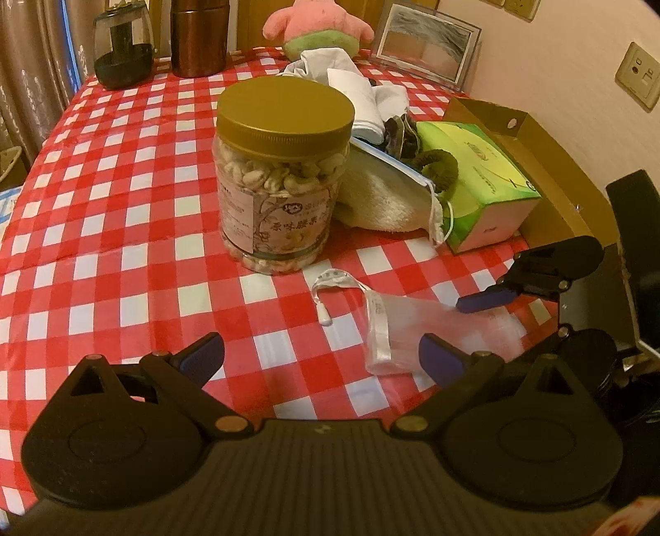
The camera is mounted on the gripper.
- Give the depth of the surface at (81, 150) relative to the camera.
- About 0.317 m
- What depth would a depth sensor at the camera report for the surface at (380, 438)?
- About 0.054 m
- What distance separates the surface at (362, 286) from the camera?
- About 0.247 m
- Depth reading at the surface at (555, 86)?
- About 0.375 m
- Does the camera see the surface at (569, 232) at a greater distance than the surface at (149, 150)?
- No
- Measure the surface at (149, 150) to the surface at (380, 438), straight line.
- About 0.406 m
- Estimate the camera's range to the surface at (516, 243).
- About 0.325 m
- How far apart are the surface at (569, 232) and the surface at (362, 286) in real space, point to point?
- About 0.250 m
